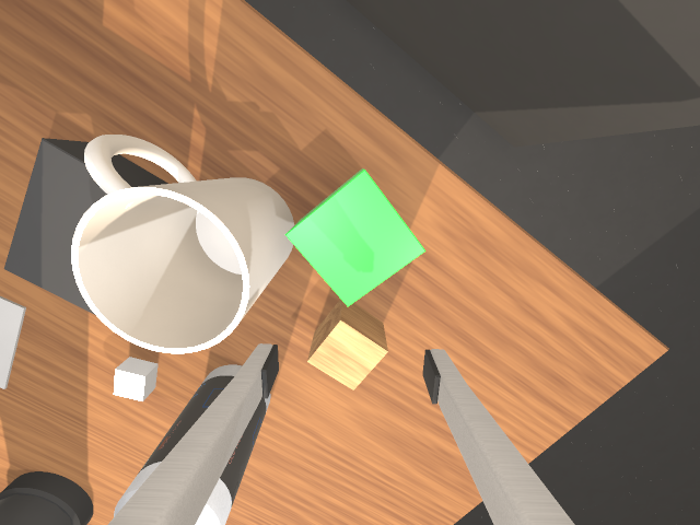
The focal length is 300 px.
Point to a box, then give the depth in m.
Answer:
(59,214), 0.193 m

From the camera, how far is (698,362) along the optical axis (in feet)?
3.38

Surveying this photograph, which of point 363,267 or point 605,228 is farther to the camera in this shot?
point 605,228

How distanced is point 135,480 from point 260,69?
0.27m

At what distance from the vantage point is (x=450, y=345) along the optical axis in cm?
26.8

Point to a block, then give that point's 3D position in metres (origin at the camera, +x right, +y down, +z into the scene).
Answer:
[348, 345], at (-0.001, 0.060, 0.220)

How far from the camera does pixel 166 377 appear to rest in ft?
0.93

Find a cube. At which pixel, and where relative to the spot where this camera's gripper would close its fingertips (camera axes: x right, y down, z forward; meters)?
[356,238], offset (0.003, -0.056, 0.048)

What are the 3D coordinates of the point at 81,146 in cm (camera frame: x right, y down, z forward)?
(-17.6, -7.7, 20.0)

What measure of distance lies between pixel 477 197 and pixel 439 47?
589 mm

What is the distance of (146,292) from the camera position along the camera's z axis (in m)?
0.17

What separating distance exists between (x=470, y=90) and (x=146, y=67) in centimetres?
71.7

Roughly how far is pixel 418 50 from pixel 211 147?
2.304 feet

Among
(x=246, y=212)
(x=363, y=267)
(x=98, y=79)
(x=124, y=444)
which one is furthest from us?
(x=124, y=444)

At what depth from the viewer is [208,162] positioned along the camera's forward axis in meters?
0.23

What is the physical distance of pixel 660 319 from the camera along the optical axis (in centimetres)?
98.6

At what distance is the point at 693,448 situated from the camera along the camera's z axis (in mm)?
1144

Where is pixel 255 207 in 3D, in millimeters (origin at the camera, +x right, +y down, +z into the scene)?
(-54, -31, 172)

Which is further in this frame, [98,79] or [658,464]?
[658,464]

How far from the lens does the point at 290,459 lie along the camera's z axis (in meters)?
0.31

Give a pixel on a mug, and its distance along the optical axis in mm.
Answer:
[175, 249], 208 mm
